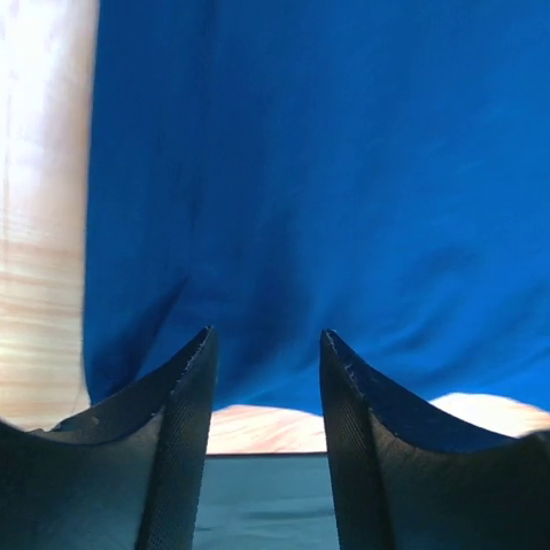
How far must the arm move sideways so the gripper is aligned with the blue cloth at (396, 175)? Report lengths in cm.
4.7cm to the right
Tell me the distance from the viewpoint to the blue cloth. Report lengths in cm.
16.3cm
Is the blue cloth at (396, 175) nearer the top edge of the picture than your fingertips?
yes
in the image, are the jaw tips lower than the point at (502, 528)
no
